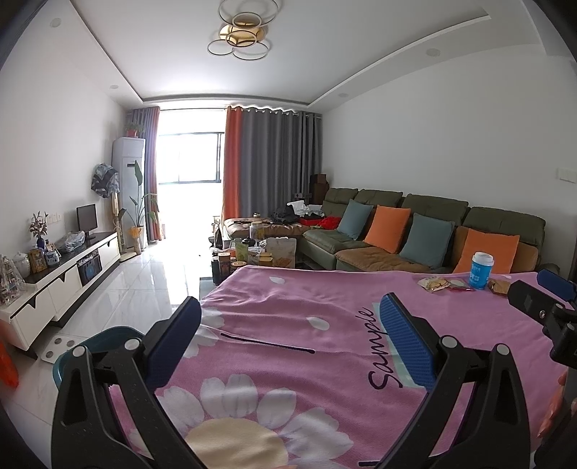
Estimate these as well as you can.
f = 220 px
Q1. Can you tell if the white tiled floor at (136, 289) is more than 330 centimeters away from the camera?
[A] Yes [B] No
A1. B

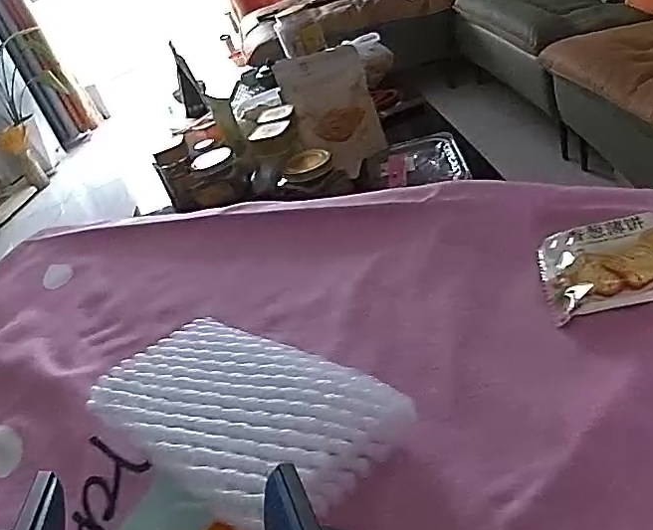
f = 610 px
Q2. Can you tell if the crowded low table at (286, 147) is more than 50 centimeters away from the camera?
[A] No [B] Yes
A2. B

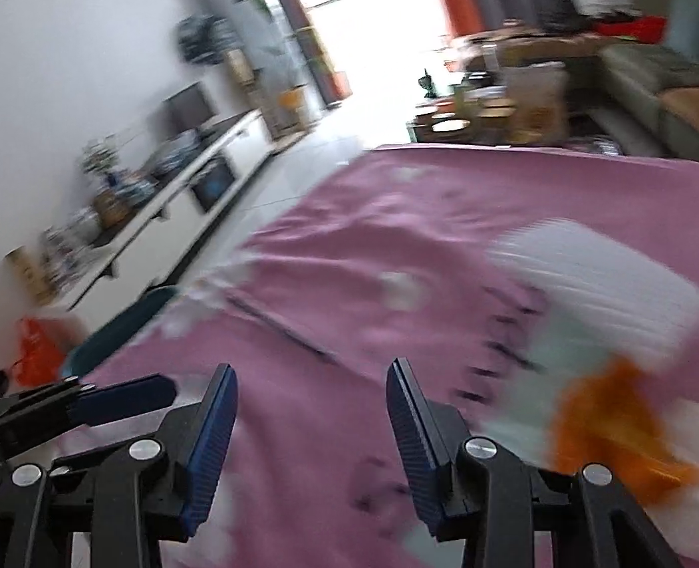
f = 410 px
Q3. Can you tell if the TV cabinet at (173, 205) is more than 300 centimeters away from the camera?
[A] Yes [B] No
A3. B

